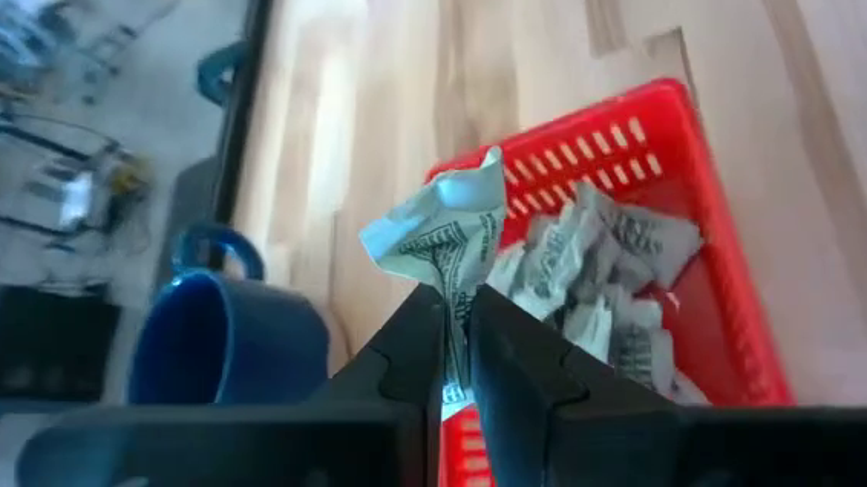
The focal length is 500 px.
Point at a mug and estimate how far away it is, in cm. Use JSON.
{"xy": [230, 349], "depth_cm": 23.5}
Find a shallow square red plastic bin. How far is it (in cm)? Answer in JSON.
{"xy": [625, 144], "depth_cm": 20.3}
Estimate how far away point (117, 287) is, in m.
2.503
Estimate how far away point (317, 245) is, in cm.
35.2
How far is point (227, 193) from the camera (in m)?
0.437
